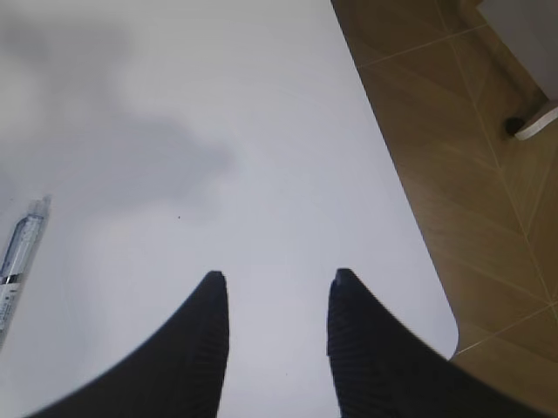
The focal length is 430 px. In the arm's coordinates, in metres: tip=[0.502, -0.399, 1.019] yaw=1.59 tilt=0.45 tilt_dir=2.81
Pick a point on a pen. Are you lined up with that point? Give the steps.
Pen: pixel (28, 228)
Going straight down, the gripper lands at: (225, 223)
Error right in the picture ≈ -0.142 m
Error up in the picture ≈ -0.001 m
Picture right, in the arm's axes = (cos(yaw), sin(yaw)) = (cos(1.59), sin(1.59)) = (-0.019, 1.000)
Picture up, in the arm's axes = (-sin(yaw), cos(yaw)) = (-1.000, -0.019)
Move = error right · picture right + error up · picture up = -0.142 · (-0.019, 1.000) + (-0.001) · (-1.000, -0.019) = (0.004, -0.142) m
Target = tip + move = (0.502, -0.399) + (0.004, -0.142) = (0.506, -0.541) m
Distance to move = √(0.004² + (-0.142)²) = 0.142 m
Lined up (within 0.02 m)? 0.142 ≥ 0.02, so no
